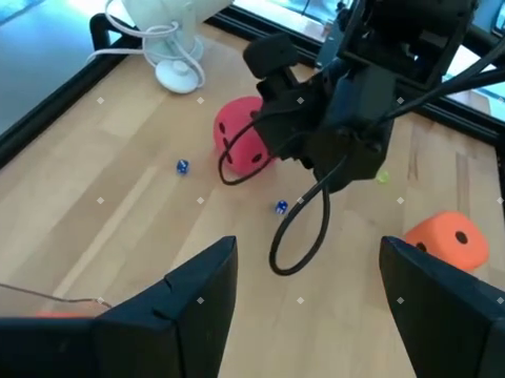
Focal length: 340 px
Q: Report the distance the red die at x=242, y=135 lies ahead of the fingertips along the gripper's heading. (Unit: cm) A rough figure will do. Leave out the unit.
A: 36
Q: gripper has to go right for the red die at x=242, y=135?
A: no
